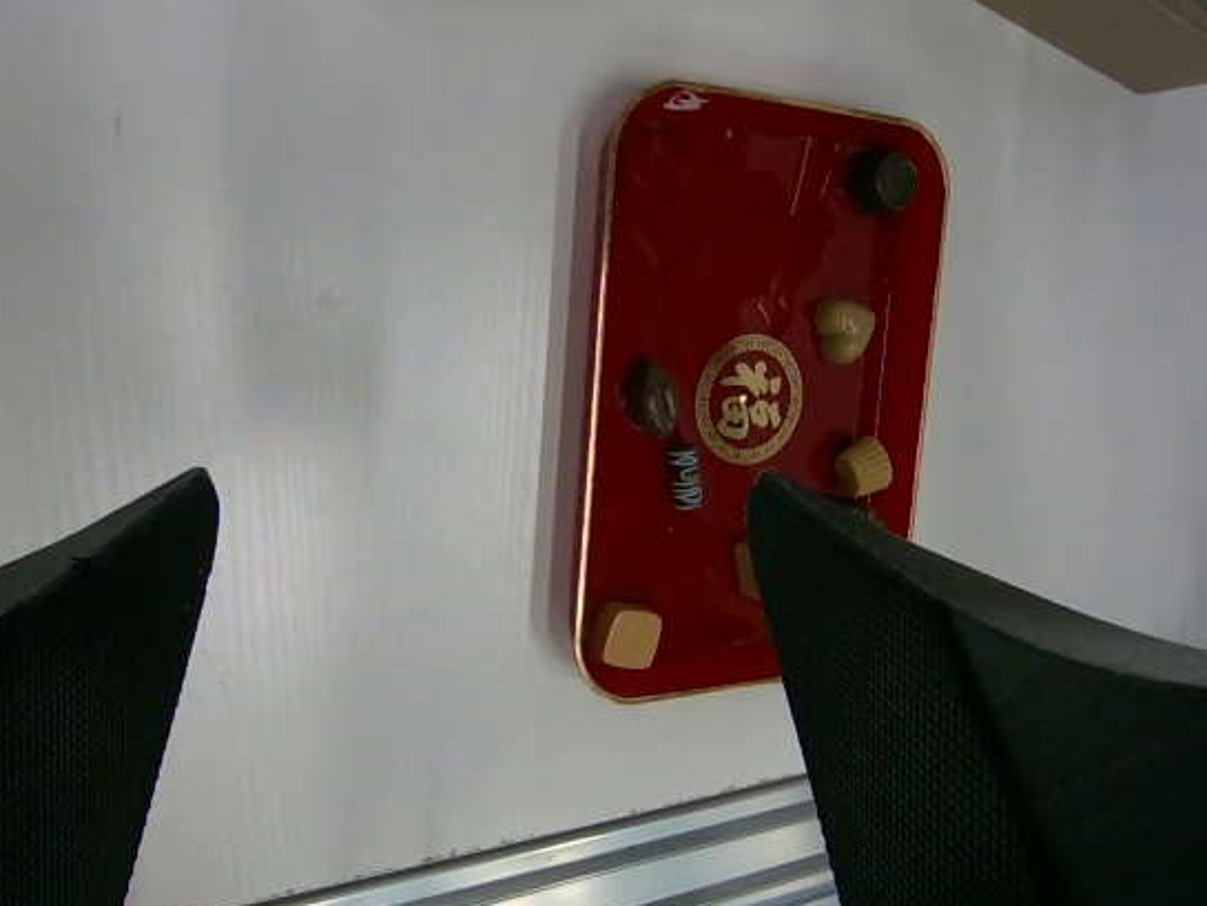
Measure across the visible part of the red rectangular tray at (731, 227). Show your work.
True size: about 23.9 cm
Opposite edges: (724, 685), (783, 101)
Size in the image = sqrt((783 - 724)^2 + (685 - 101)^2) = 587 px
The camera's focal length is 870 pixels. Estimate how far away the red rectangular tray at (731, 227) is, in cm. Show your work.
Depth = focal length * true size / size in the image = 870 * 23.9 / 587 = 35.4 cm
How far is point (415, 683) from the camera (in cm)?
32.7
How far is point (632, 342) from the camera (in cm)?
34.3
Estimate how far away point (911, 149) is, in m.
0.368
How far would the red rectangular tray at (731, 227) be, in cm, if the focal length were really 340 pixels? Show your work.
Depth = focal length * true size / size in the image = 340 * 23.9 / 587 = 13.8 cm
